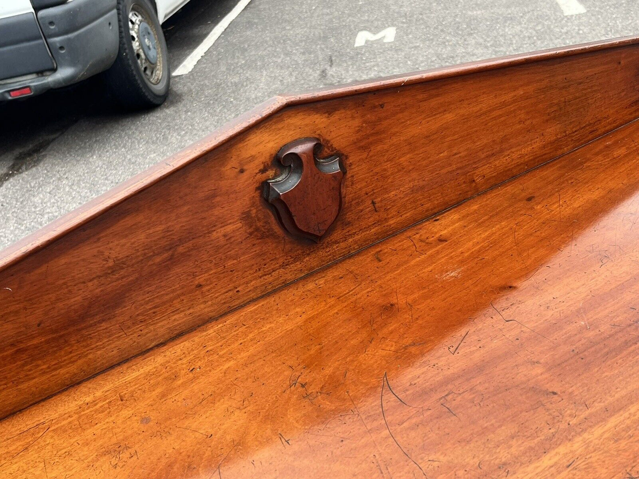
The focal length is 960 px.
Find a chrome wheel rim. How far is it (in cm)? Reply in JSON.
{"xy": [146, 44], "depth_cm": 493.2}
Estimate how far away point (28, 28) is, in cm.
421.2
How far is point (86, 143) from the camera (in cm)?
494.8
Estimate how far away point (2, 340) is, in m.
2.791
